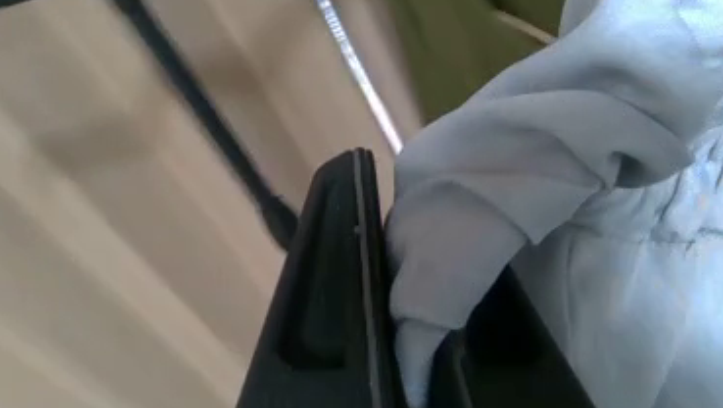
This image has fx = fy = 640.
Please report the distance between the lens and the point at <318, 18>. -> 71.5 cm
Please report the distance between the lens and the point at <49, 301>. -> 85.7 cm
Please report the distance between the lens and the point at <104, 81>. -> 69.3 cm
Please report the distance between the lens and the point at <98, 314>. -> 89.6 cm
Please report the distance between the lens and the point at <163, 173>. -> 78.2 cm
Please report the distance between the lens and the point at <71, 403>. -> 99.1 cm
